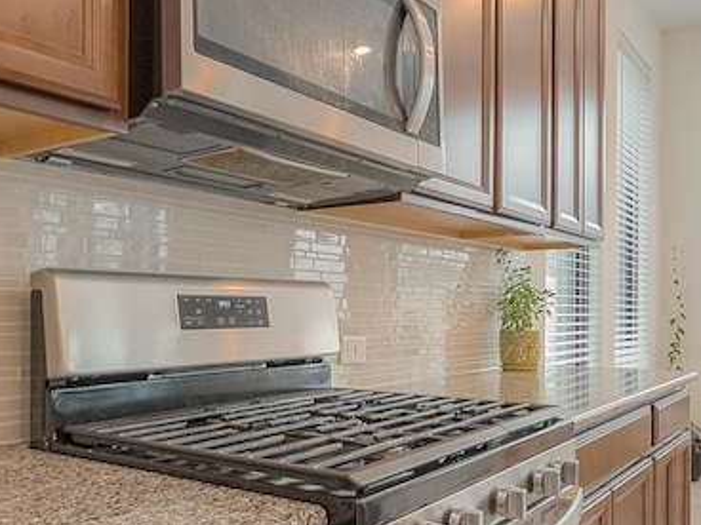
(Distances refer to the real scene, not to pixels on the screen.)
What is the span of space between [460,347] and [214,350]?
126 centimetres

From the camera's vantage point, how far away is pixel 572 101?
2.56 metres

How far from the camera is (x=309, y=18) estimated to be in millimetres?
1264

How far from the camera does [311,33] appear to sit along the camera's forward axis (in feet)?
4.14

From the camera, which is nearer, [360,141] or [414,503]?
[414,503]

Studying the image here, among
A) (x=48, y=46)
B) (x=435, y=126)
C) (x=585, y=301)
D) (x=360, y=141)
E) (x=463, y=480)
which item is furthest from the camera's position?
(x=585, y=301)

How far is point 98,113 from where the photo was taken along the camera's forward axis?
3.29ft

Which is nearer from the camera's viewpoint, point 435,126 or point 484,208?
point 435,126

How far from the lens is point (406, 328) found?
86.9 inches

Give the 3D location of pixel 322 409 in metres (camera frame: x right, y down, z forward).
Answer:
(-0.06, 0.29, 1.41)

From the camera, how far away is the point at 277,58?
3.87 feet

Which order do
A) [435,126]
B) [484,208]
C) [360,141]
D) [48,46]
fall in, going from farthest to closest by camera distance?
[484,208] → [435,126] → [360,141] → [48,46]

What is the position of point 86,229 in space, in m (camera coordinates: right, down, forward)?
(-0.49, -0.06, 1.32)

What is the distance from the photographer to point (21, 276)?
1.21m

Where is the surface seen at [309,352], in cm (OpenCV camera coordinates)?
(-10, 21, 167)

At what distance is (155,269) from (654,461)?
1.59m

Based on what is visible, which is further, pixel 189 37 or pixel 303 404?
pixel 303 404

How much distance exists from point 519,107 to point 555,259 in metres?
1.39

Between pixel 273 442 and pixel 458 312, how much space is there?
1.52 meters

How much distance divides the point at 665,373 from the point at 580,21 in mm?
1307

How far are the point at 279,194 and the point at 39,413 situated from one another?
2.35 feet

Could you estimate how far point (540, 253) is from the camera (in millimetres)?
3124

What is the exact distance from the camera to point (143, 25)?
3.42 feet
